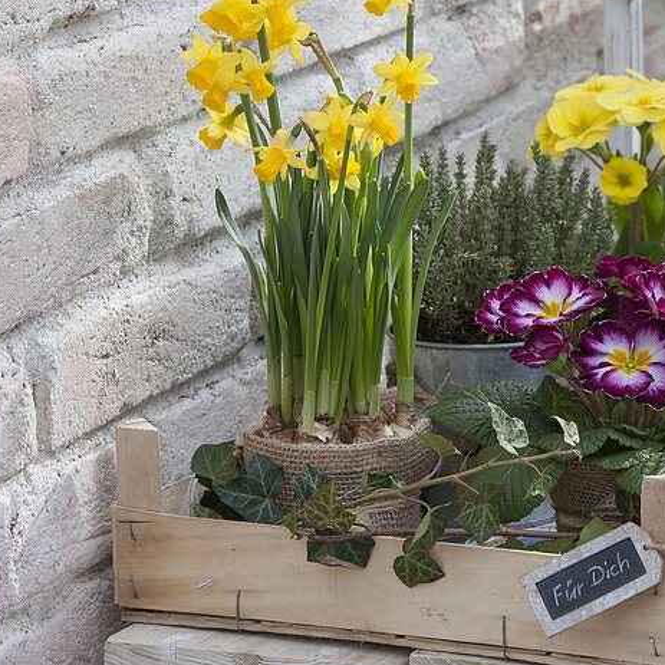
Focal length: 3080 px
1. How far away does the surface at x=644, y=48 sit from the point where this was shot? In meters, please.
2.10 m
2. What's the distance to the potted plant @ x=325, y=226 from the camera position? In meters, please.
1.74 m
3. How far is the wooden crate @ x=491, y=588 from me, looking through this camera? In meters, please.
1.66 m
